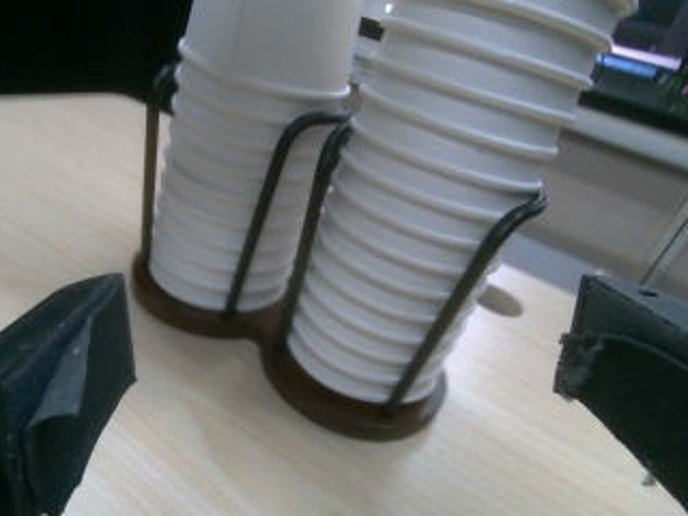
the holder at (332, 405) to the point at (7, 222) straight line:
245 millimetres
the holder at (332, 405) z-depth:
226 millimetres
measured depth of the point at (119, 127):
489 millimetres
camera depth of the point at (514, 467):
247 millimetres
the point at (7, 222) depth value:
290 millimetres
